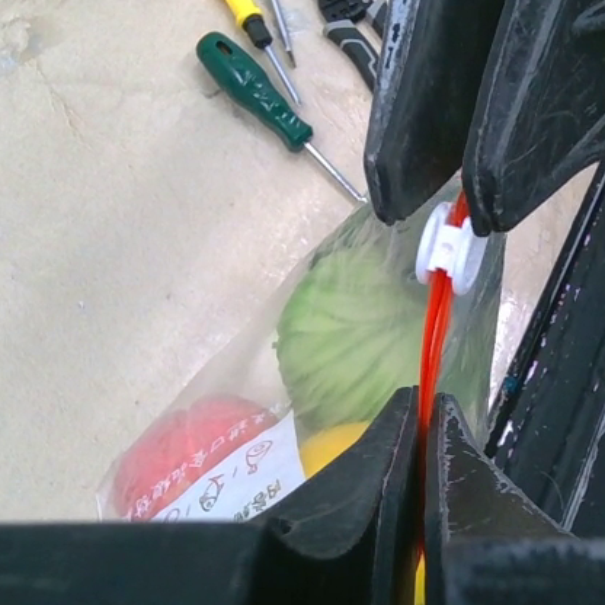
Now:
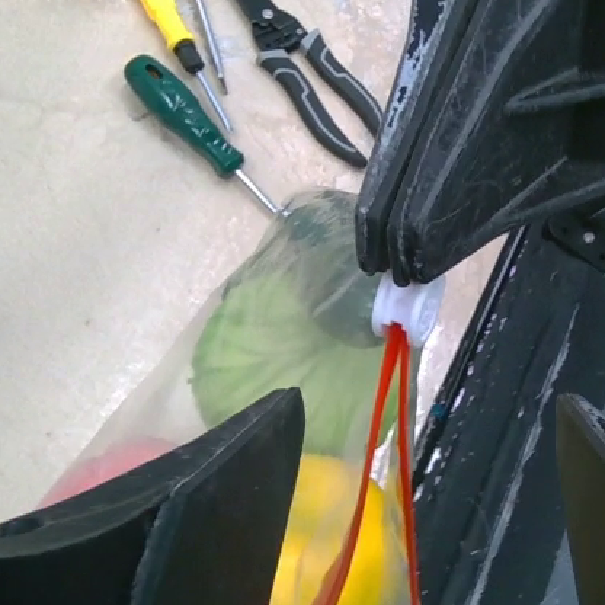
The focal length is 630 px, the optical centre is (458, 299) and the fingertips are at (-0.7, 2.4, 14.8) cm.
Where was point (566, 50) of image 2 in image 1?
out of view
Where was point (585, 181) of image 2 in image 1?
out of view
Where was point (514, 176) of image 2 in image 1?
[589, 104]
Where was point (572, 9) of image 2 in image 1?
out of view
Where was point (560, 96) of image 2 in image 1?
out of view
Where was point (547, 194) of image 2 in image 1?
out of view
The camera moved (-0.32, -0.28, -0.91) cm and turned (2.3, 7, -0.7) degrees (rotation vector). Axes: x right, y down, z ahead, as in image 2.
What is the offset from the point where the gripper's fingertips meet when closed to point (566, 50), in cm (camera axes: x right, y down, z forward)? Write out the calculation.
Match in image 1: out of view, so can't triangulate
Depth by eye ~ 13.9 cm
Right of the camera = (x - centre x) * depth / focal length = (566 - 458) * 13.9 / 630 = 2.4 cm
Down from the camera = (y - centre y) * depth / focal length = (50 - 299) * 13.9 / 630 = -5.5 cm
From the fingertips = (right, down, depth) - fingertips = (2.4, -5.5, 13.9) - (-0.7, 2.4, 14.8) = (3.1, -7.9, -0.9) cm
Would the fingertips close on that exact spot? no
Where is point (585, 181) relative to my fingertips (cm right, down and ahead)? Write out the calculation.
Match in image 1: out of view, so can't triangulate
Depth by eye ~ 15.0 cm
Right of the camera = (x - centre x) * depth / focal length = (585 - 458) * 15.0 / 630 = 3.0 cm
Down from the camera = (y - centre y) * depth / focal length = (181 - 299) * 15.0 / 630 = -2.8 cm
From the fingertips = (right, down, depth) - fingertips = (3.0, -2.8, 15.0) - (-0.7, 2.4, 14.8) = (3.7, -5.2, 0.2) cm
Would the fingertips close on that exact spot? no
